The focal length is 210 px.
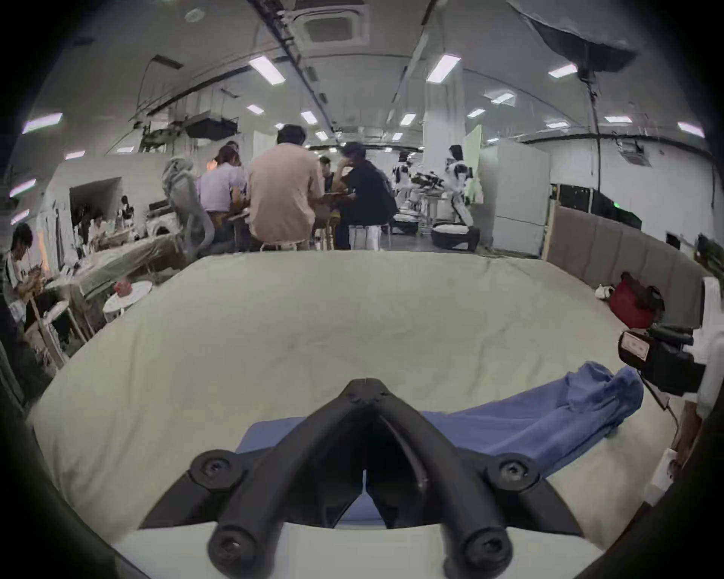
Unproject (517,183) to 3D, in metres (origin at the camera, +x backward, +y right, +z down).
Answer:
(-2.377, 2.285, -1.587)

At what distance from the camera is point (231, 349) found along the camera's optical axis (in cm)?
36.1

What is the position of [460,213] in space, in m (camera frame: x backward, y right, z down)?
(-2.791, 1.419, -1.115)

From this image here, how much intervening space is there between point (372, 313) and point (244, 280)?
0.471 m

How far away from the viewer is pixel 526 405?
0.238 metres

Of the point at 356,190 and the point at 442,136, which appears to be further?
the point at 442,136

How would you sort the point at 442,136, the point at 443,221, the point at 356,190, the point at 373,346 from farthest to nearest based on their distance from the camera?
the point at 442,136, the point at 443,221, the point at 356,190, the point at 373,346

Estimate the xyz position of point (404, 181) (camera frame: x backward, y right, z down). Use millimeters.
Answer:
(-3286, 700, -1843)

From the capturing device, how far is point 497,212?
8.681 ft

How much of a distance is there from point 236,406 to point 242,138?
741.8cm

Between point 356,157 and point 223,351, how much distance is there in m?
1.847

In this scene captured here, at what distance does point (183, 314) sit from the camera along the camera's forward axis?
1.506 feet

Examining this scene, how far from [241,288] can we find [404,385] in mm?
567

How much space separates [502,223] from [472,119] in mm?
5772

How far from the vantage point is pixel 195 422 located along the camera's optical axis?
0.206 metres

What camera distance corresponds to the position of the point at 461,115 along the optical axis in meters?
4.102

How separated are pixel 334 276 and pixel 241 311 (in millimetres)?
317

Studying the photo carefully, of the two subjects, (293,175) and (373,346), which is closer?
(373,346)

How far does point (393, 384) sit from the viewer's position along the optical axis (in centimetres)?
30.7

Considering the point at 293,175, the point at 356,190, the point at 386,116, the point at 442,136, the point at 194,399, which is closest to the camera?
the point at 194,399

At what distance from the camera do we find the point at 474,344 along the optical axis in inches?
15.25

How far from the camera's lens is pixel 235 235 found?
138.1 centimetres
